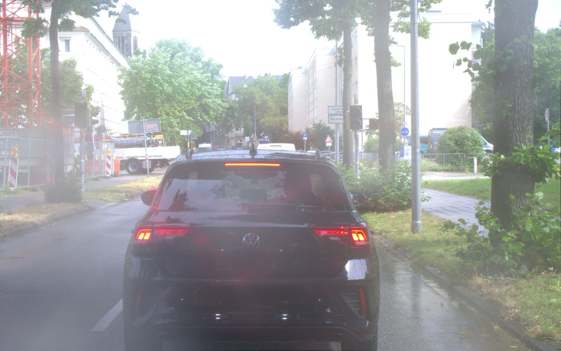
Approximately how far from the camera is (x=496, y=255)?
11225 mm

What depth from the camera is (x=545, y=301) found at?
9508 millimetres

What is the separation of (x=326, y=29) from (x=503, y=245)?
23.9m

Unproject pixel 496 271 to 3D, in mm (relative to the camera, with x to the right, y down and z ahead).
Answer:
(2414, 1089, 11074)

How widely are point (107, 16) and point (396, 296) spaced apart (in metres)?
21.7

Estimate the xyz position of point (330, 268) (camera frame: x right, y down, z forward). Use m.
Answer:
(0.33, 0.62, 6.41)

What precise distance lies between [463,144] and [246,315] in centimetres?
5666

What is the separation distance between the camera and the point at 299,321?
629 cm

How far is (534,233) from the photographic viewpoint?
36.3ft

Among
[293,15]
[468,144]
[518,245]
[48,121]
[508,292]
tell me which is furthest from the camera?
[468,144]

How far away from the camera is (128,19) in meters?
24.5

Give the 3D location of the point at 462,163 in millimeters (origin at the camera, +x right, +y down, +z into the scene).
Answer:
(11316, -515, 61604)

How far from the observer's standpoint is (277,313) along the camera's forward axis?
6.26m

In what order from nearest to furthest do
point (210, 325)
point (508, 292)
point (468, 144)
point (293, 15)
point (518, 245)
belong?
point (210, 325)
point (508, 292)
point (518, 245)
point (293, 15)
point (468, 144)

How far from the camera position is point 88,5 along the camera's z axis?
25.2 meters

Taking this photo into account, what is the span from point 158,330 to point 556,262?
6.18m

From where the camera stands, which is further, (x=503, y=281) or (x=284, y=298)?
(x=503, y=281)

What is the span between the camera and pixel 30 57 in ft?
208

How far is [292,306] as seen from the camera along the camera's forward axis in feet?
20.6

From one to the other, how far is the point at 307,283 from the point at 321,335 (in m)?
0.34

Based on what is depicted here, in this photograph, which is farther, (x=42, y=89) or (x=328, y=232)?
(x=42, y=89)

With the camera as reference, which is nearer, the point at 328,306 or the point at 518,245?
the point at 328,306

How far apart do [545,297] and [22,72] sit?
155 ft
